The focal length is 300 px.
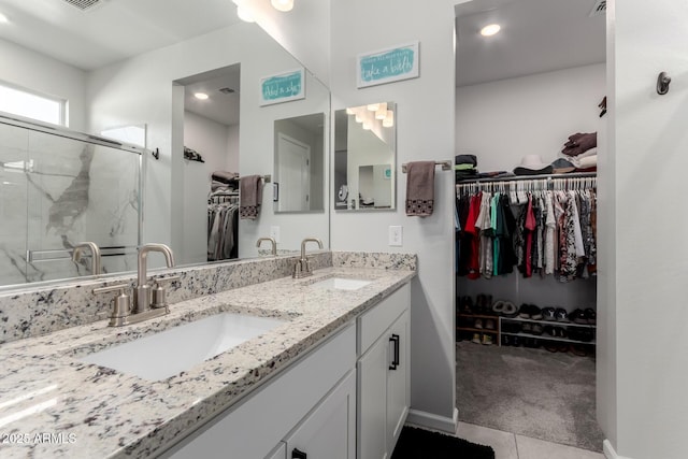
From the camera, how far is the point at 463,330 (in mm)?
2992

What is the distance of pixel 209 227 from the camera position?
121cm

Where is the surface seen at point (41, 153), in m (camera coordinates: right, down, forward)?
(-0.74, -0.19, 0.72)

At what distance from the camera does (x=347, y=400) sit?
0.93m

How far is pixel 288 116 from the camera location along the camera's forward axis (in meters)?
1.73

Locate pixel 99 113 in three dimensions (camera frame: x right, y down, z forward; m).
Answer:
(-0.68, -0.32, 0.83)

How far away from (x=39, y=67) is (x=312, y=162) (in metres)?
1.33

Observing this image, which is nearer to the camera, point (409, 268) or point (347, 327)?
point (347, 327)

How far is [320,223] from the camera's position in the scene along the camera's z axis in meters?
1.93

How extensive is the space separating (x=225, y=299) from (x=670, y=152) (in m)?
1.96

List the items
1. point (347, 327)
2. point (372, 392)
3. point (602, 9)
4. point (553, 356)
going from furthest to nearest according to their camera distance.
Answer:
point (553, 356) > point (602, 9) > point (372, 392) > point (347, 327)

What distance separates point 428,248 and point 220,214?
1.13 meters

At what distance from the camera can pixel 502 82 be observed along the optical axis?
3217 millimetres

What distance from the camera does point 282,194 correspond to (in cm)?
170

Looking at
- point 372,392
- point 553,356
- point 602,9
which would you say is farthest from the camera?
point 553,356

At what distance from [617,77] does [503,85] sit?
6.94ft

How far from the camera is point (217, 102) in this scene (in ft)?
4.08

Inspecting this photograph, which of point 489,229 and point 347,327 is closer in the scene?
point 347,327

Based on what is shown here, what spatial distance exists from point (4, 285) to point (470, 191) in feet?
9.96

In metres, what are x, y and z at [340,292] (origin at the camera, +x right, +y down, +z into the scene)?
(-0.01, 0.25, 1.17)

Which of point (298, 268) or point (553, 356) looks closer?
point (298, 268)

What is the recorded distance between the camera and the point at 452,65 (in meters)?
1.68

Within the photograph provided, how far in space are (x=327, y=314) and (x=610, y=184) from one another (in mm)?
1498
